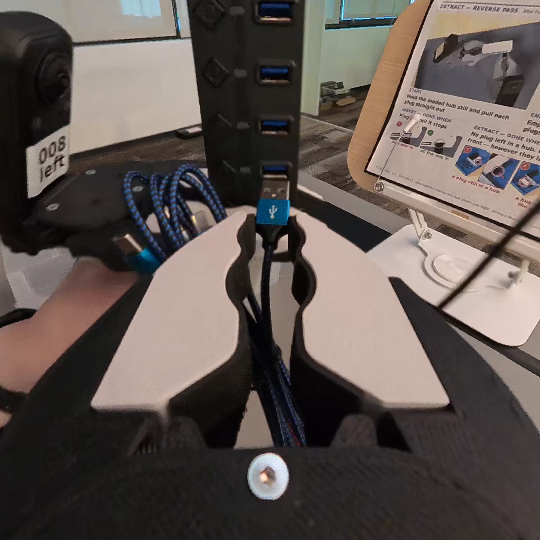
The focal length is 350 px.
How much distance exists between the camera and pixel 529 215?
323 millimetres

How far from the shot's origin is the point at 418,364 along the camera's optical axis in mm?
73

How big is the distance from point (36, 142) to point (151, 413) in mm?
157

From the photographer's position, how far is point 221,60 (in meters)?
0.134

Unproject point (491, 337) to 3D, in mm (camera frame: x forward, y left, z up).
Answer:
(423, -267, -77)

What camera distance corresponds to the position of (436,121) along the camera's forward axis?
0.382 m

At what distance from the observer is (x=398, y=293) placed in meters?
0.090

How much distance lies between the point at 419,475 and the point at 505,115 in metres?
0.406

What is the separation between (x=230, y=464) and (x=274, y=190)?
0.354ft

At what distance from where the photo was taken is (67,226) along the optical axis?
16.7cm

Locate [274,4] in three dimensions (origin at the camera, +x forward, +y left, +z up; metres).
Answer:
(0.120, -0.002, 0.101)

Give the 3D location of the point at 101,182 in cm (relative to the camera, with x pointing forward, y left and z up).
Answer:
(19.7, 9.7, 5.2)

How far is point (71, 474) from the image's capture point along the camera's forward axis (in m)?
0.058

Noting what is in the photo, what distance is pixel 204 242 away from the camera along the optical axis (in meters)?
0.109

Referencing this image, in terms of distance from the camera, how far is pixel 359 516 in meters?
0.050

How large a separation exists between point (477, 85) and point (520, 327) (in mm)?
294
